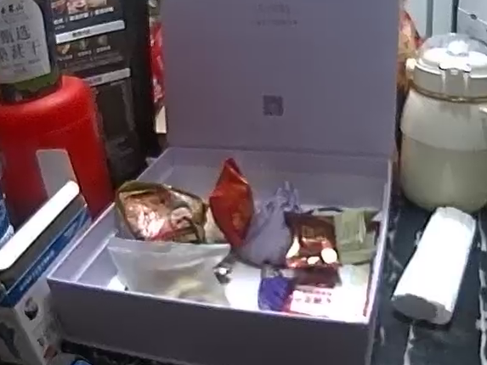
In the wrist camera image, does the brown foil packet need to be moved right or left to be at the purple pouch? right
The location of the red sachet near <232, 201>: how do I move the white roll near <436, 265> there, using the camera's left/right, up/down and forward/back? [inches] left: 6.2 inches, up: 1.9 inches, forward: 0.9 inches
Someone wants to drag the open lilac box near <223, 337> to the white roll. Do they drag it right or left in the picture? right
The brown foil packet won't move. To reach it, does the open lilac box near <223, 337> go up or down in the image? up
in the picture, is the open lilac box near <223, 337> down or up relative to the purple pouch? down
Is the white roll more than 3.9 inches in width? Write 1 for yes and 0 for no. 0
